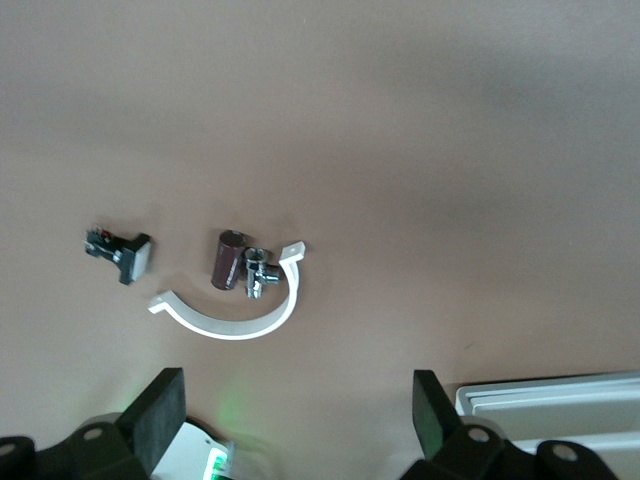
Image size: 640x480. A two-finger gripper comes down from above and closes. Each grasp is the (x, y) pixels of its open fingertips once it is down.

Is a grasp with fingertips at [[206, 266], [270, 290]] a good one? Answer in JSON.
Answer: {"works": true}

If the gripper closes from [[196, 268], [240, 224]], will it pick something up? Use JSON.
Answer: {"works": false, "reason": "slips"}

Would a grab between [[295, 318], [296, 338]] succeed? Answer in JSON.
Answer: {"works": false, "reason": "misses"}

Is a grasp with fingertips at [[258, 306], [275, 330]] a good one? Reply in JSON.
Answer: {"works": true}

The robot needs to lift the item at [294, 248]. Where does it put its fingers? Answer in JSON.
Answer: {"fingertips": [[269, 297], [288, 322]]}

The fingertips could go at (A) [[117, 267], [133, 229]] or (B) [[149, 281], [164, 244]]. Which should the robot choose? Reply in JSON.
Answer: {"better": "A", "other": "slips"}

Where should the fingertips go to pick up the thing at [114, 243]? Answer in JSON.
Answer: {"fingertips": [[102, 219], [150, 283]]}

